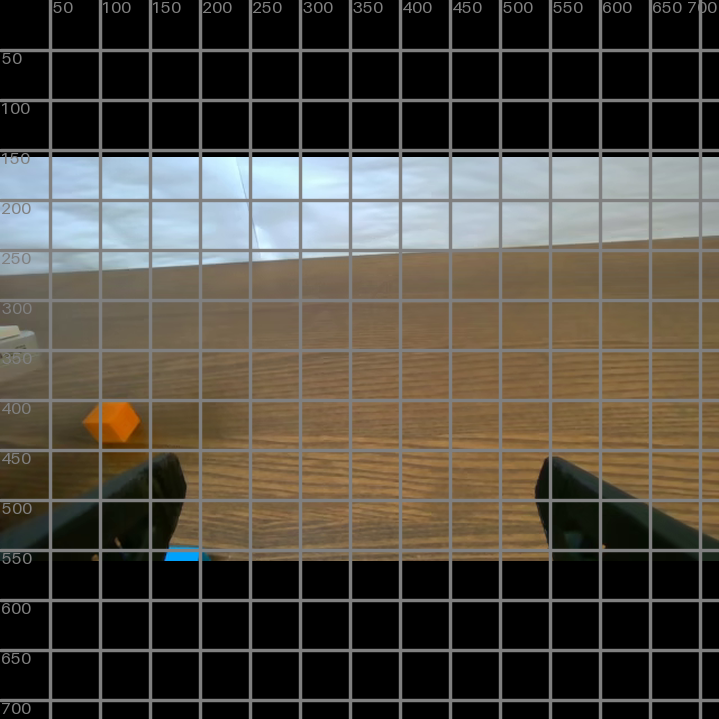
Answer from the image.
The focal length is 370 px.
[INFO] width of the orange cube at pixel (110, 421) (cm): 4.1
